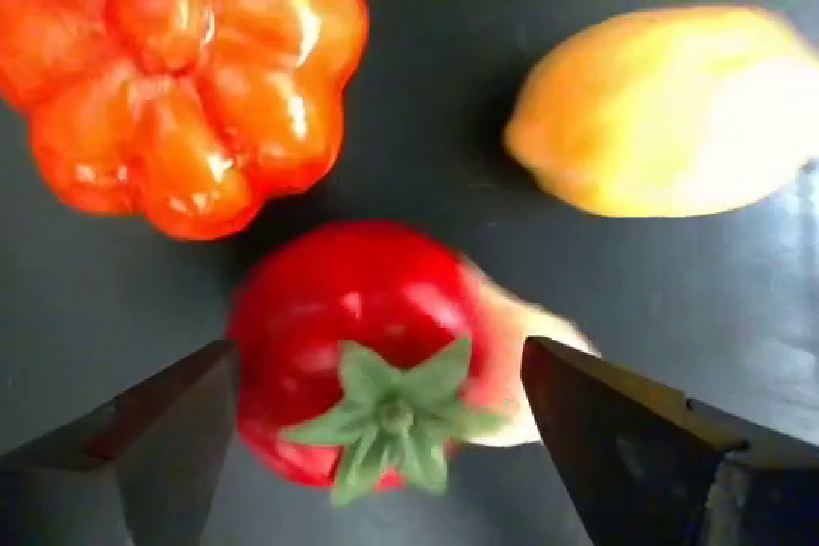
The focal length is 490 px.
Suppose the orange pepper seen at [176, 99] gets packed so it sits right over the tomato seen at [364, 349]. In the photo, does the orange pepper seen at [176, 99] move right or left?
Answer: right
Suppose the tomato seen at [364, 349] and the orange pepper seen at [176, 99] swapped spots. In the image, which side of the orange pepper seen at [176, 99] would the tomato seen at [364, 349] then be on: left or right?
Answer: left
